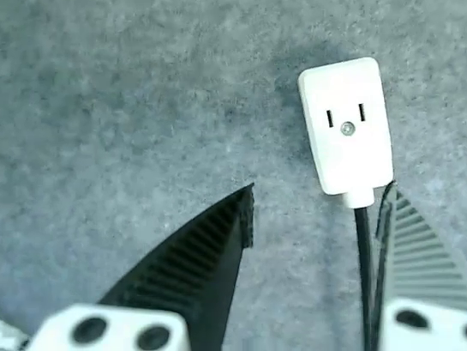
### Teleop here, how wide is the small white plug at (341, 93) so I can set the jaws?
0.029 meters

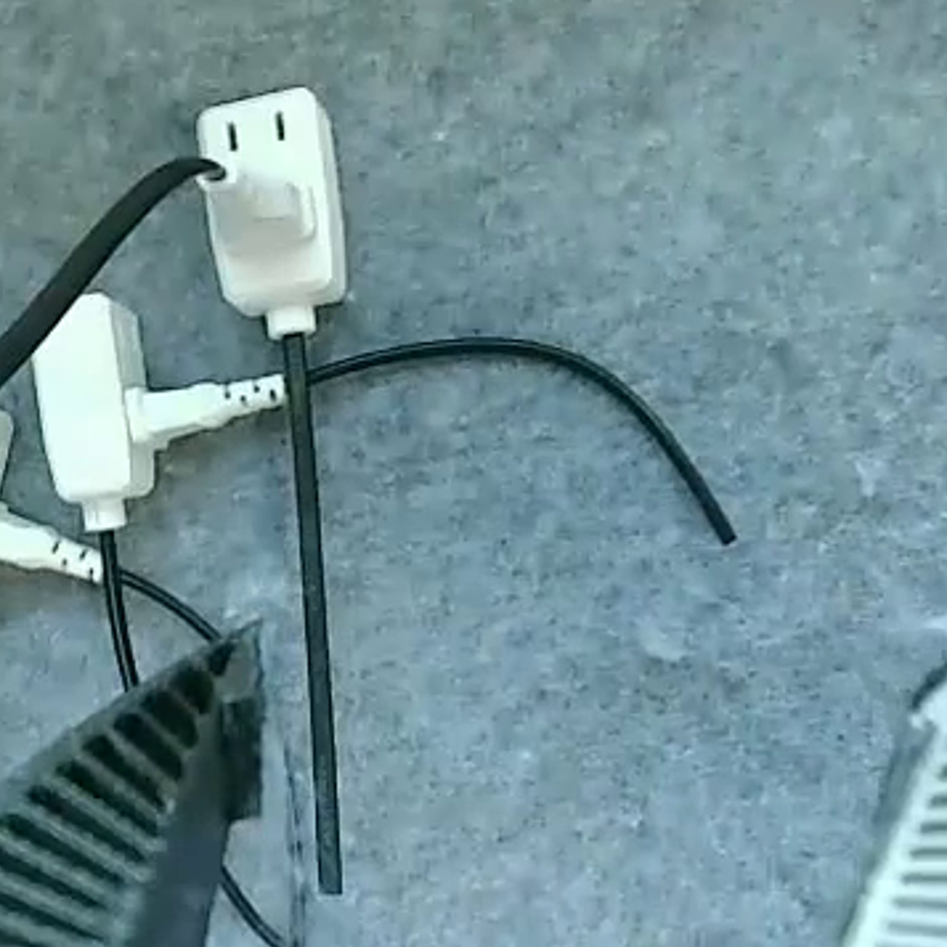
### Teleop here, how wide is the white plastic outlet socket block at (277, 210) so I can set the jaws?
0.032 meters

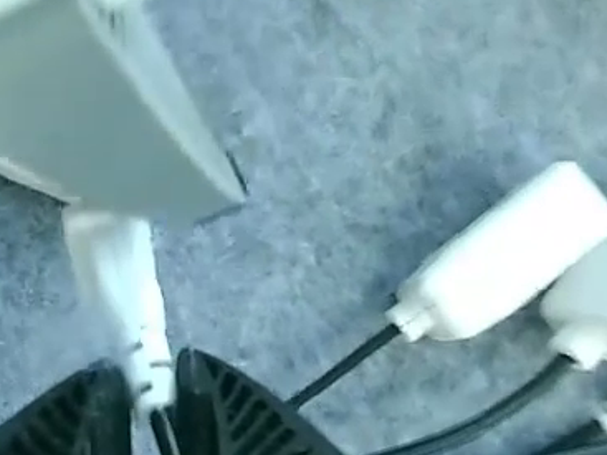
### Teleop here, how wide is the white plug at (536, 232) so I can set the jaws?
0.021 meters

